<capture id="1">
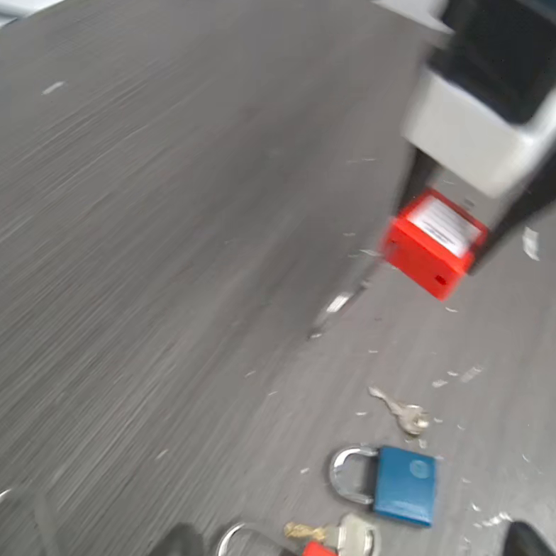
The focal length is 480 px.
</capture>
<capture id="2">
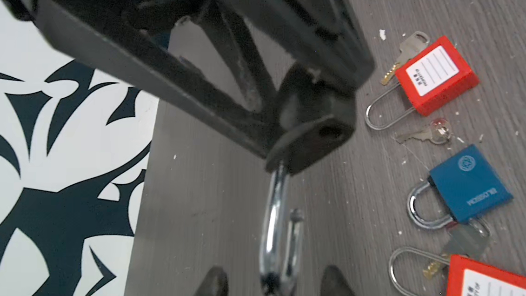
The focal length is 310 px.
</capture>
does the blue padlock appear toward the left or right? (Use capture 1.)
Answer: Right
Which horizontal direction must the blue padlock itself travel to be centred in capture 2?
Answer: Left
